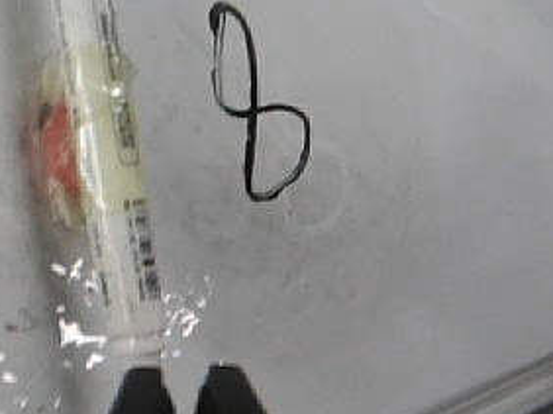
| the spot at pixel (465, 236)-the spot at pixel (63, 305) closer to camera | the spot at pixel (63, 305) |
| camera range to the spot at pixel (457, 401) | 0.376 m |
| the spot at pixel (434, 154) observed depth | 0.383 m |
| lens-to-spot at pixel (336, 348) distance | 0.317 m |
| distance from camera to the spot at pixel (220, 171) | 0.285 m |
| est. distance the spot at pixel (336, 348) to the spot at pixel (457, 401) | 0.081 m |
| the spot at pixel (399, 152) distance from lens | 0.363 m |
